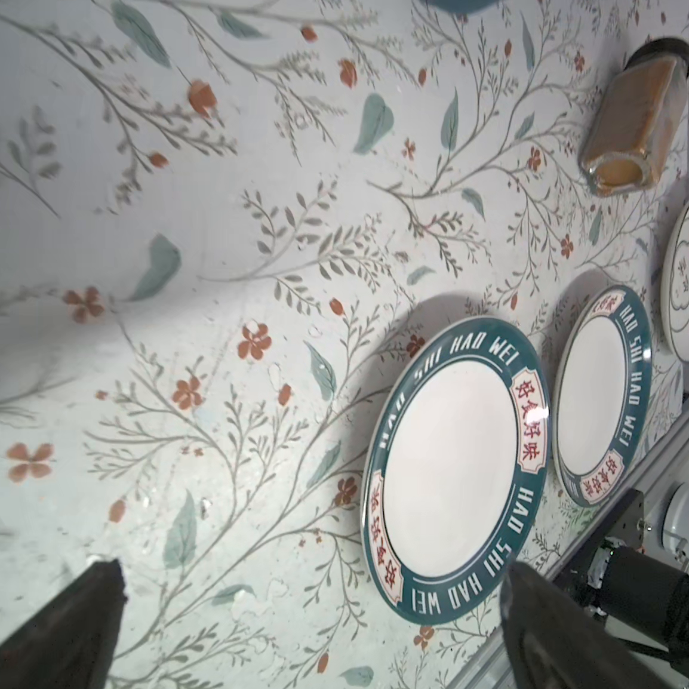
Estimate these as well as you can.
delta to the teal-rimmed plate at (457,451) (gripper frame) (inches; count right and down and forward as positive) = (+4.0, +3.3, +5.8)
